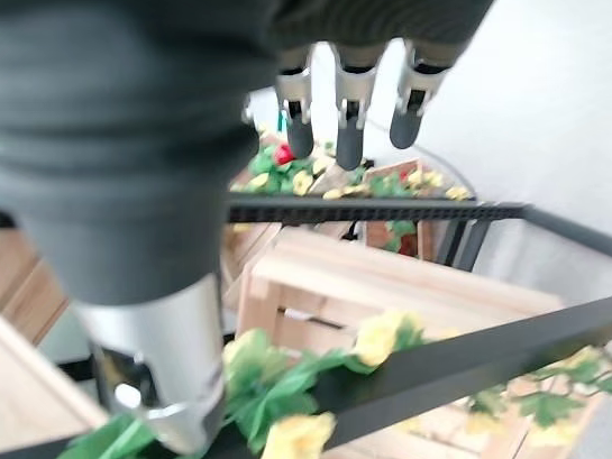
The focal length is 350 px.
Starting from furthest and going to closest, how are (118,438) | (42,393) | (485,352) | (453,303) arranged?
(453,303) > (485,352) > (42,393) > (118,438)

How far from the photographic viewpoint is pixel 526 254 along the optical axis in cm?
85.6

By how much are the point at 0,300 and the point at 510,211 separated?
3.204 feet

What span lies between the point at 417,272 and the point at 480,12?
1.391 ft

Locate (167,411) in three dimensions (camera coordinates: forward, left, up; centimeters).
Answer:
(8.5, 3.3, -4.4)

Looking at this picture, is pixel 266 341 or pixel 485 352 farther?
pixel 485 352

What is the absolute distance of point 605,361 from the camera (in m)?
0.355

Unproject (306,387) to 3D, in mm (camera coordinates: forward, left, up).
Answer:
(202, 0, -91)

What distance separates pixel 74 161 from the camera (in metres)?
0.053

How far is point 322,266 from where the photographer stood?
462 mm

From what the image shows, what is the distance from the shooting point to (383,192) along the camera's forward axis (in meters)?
0.840

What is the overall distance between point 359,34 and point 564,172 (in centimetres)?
88.7

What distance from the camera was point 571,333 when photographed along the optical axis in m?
0.316

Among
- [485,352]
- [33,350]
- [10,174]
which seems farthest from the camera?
[485,352]

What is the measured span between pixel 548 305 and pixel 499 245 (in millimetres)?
482

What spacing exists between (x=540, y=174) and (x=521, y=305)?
50.3 cm

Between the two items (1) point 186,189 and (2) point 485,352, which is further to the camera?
(2) point 485,352

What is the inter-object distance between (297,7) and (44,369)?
0.870 feet

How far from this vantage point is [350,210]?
2.031 feet

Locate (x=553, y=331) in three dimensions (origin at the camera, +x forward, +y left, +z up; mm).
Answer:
(314, -218, -90)

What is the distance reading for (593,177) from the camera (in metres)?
0.731

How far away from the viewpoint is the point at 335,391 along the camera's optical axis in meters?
0.224

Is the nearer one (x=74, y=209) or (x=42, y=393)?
(x=74, y=209)
